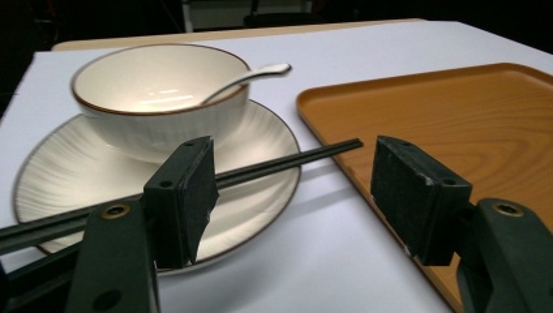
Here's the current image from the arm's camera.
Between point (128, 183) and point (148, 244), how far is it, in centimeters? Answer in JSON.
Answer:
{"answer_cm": 16.3}
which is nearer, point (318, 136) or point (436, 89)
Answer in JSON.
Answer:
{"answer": "point (318, 136)"}
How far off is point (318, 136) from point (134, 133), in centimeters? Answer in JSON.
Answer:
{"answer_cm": 15.4}
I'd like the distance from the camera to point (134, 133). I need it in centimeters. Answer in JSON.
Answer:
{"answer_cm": 16.0}
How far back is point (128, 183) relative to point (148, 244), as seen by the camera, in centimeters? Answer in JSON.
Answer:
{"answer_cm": 14.2}
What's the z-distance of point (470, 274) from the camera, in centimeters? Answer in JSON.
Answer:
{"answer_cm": 6.9}
